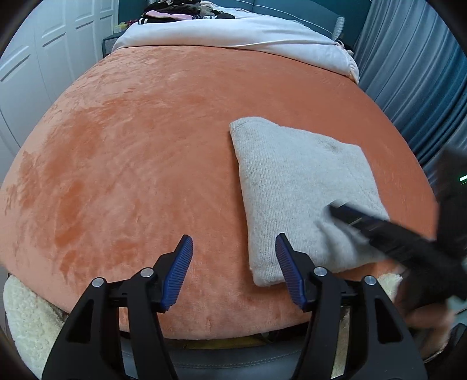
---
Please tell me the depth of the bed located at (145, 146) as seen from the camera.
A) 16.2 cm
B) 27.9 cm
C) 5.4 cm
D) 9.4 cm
B) 27.9 cm
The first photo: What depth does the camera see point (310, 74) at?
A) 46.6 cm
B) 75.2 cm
B) 75.2 cm
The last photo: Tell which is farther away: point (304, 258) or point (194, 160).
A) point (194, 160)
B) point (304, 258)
A) point (194, 160)
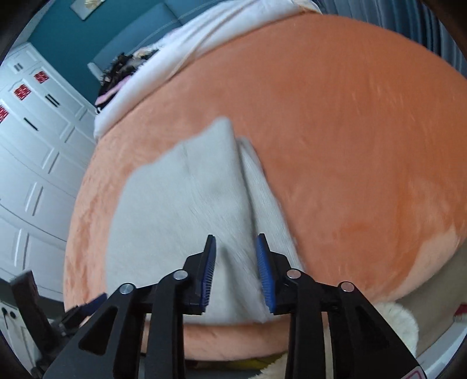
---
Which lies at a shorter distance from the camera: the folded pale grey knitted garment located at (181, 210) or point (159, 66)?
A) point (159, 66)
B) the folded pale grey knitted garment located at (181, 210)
B) the folded pale grey knitted garment located at (181, 210)
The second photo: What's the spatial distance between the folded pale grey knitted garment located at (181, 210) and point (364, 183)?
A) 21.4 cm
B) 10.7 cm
A) 21.4 cm
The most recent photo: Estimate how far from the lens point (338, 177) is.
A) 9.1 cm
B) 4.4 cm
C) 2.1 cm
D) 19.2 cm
D) 19.2 cm
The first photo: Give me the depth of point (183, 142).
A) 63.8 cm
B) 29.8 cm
B) 29.8 cm
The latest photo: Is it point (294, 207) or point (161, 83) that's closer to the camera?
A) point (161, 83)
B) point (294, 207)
B) point (294, 207)
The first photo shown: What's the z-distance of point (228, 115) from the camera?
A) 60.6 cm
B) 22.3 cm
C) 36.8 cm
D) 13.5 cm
C) 36.8 cm
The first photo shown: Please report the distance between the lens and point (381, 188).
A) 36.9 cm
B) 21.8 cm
A) 36.9 cm
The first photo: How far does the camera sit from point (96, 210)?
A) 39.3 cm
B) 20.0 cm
B) 20.0 cm
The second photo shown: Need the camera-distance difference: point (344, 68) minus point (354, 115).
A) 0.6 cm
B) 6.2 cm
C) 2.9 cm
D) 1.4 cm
B) 6.2 cm
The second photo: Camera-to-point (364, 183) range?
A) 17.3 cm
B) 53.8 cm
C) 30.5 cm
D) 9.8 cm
A) 17.3 cm
